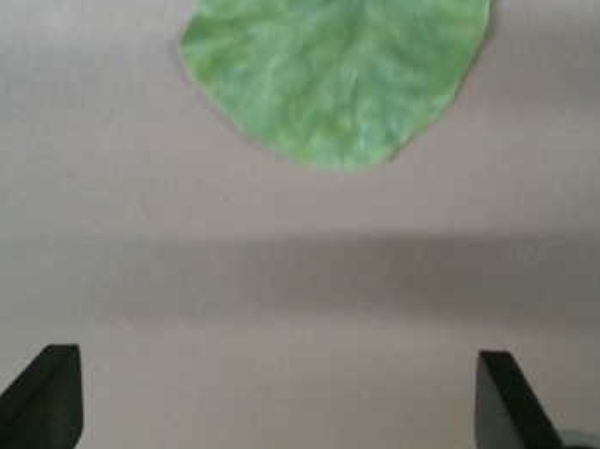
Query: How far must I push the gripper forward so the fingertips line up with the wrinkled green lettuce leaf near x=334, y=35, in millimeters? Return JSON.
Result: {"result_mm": 81}
